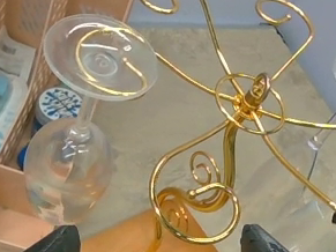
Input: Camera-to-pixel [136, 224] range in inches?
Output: 22.6 inches
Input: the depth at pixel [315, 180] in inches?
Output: 30.3 inches
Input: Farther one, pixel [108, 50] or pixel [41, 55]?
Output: Pixel [41, 55]
